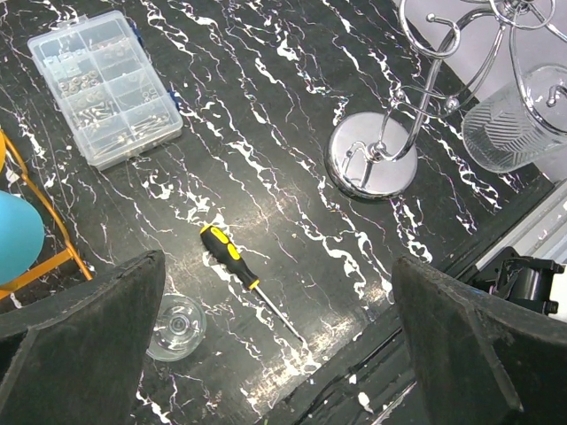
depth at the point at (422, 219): 23 inches
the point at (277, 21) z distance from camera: 25 inches
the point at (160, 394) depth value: 18 inches
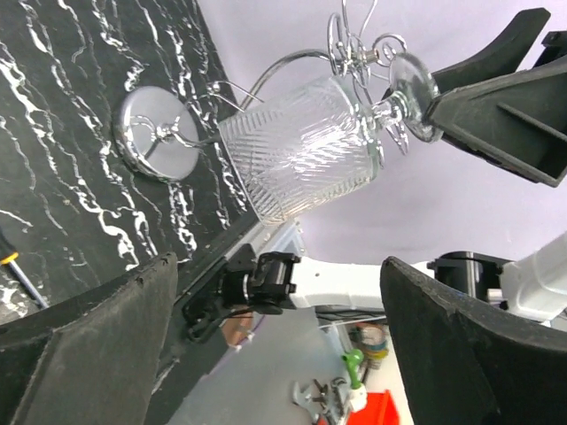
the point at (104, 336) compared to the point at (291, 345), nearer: the point at (104, 336)
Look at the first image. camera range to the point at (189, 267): 20 inches
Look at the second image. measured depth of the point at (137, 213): 21 inches
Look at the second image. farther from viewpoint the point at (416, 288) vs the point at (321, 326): the point at (321, 326)
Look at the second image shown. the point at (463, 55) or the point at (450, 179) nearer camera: the point at (463, 55)
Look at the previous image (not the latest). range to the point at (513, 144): 12 inches
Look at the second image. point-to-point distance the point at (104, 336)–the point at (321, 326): 35 inches
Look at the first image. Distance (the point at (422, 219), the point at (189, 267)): 14 inches
